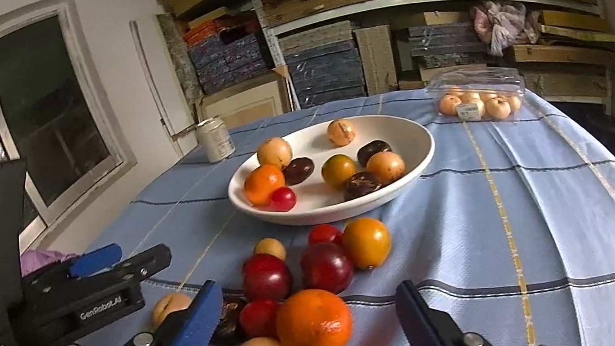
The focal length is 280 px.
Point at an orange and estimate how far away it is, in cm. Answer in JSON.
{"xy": [314, 322], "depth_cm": 14.5}
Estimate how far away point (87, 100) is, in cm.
102.4
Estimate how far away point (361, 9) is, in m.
1.021
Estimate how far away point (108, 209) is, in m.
1.093
